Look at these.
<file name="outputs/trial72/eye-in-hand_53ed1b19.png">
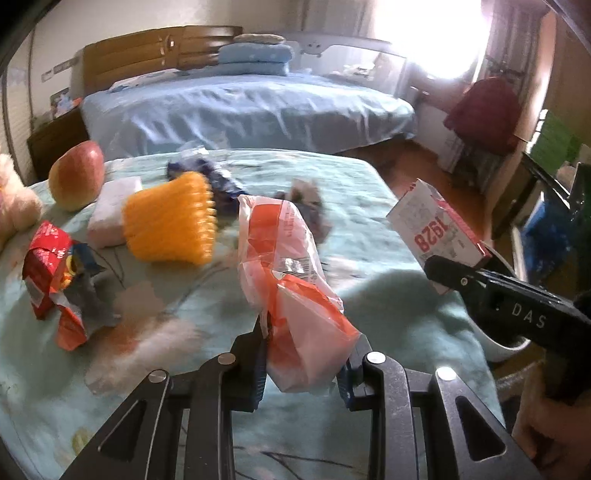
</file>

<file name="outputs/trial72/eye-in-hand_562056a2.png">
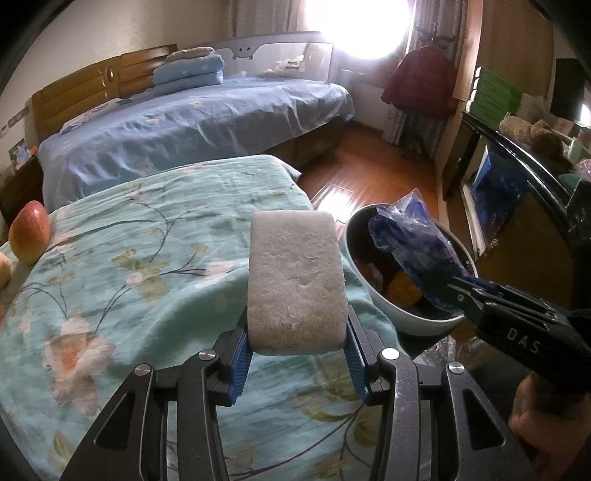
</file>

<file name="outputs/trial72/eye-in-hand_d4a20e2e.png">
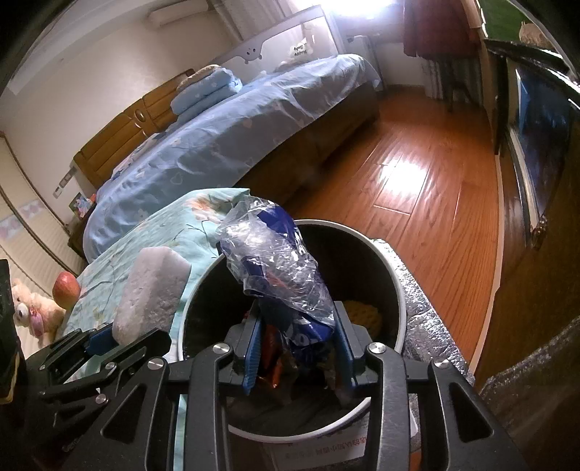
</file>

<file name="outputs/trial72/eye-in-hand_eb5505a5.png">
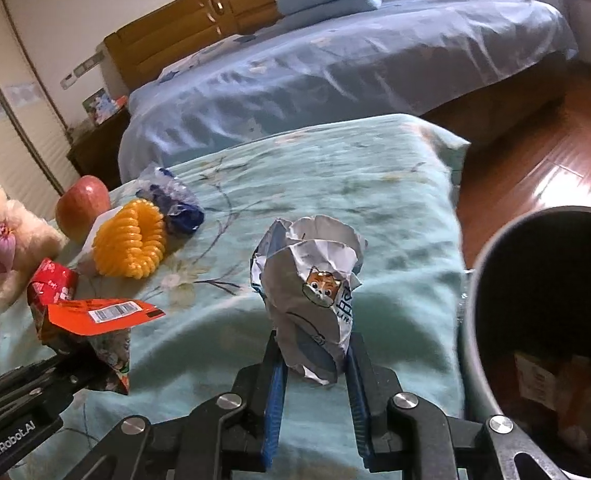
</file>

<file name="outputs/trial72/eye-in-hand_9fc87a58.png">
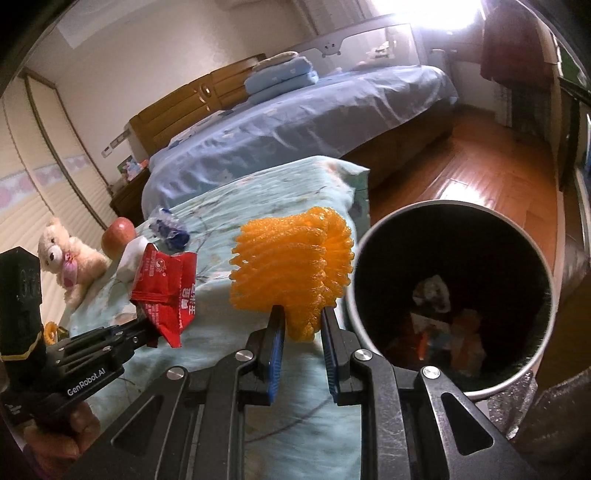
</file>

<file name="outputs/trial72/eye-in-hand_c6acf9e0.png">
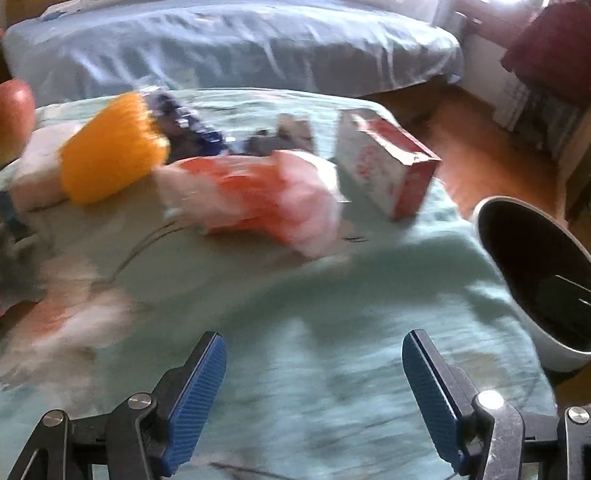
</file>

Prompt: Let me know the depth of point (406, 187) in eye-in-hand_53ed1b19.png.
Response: About 140.1 cm.

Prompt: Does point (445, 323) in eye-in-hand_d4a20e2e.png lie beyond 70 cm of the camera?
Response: No.

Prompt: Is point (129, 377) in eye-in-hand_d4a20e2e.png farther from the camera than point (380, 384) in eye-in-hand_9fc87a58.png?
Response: Yes.

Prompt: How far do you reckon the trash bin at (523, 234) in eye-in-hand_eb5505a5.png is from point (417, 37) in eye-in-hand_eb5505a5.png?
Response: About 62.9 cm.

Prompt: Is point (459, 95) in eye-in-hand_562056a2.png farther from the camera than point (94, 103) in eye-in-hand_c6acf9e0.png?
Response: Yes.

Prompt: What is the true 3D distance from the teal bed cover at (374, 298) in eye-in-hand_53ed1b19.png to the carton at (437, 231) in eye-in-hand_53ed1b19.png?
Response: About 7.0 cm.

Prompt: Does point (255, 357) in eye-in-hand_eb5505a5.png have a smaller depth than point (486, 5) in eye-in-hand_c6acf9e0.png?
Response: Yes.

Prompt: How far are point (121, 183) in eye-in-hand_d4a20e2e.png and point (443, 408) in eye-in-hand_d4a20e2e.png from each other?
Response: About 79.6 cm.

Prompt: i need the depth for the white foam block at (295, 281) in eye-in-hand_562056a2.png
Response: About 10.0 cm.

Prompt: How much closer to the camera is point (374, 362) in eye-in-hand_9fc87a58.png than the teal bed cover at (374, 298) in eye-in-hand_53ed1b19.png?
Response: 9.6 cm.

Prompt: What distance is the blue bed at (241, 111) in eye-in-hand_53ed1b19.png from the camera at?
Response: About 46.6 cm.

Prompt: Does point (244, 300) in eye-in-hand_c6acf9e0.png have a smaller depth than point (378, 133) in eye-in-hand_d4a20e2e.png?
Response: Yes.

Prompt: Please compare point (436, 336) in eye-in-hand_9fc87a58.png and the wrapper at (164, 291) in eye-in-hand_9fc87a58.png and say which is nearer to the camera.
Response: The wrapper at (164, 291) in eye-in-hand_9fc87a58.png.

